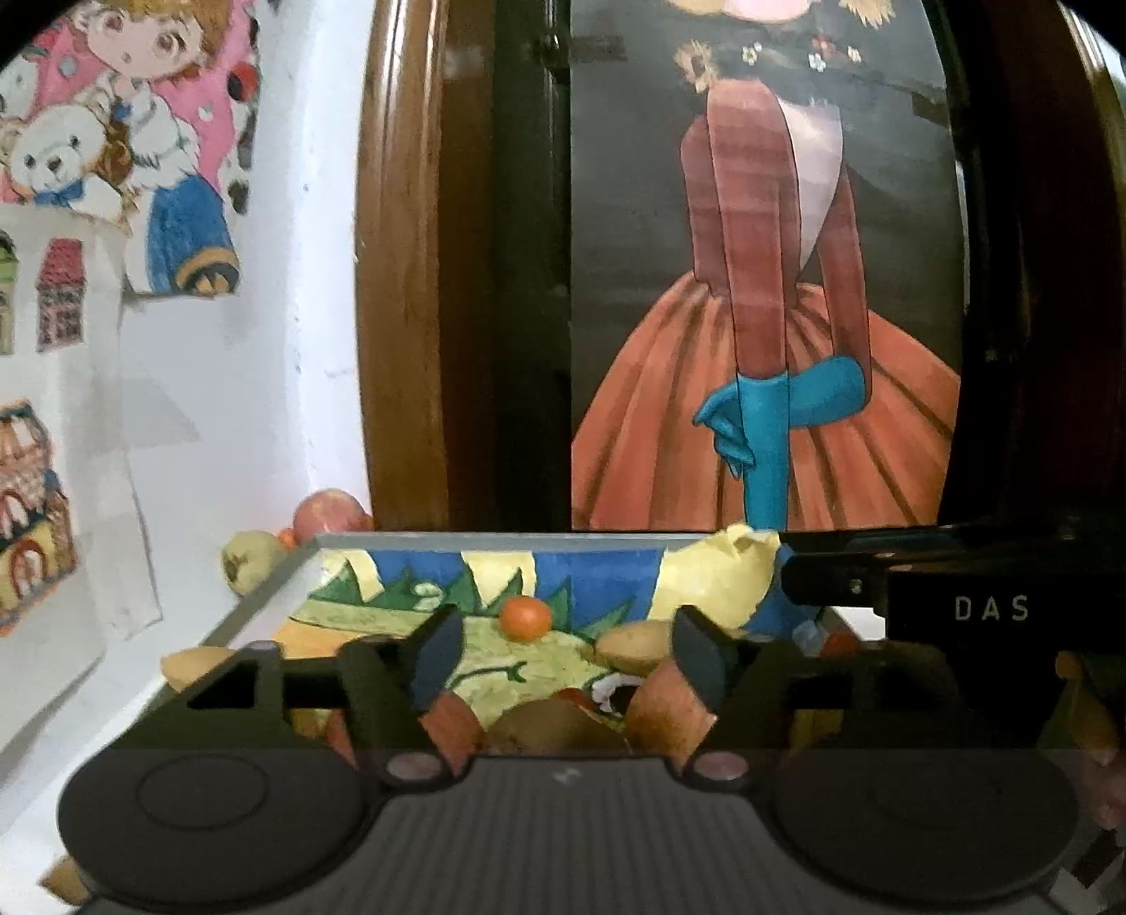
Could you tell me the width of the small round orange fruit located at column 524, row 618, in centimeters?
Best guess: 3.3 centimeters.
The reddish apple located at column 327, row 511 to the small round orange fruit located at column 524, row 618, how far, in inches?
That's roughly 8.1 inches.
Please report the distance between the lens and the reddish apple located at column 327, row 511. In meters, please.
The camera is 0.403 meters from the reddish apple located at column 327, row 511.
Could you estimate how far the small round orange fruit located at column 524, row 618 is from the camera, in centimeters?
That's 31.3 centimeters.
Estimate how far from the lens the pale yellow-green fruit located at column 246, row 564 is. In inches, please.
It's about 13.1 inches away.
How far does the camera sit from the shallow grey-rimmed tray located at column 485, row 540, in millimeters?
Its depth is about 394 millimeters.
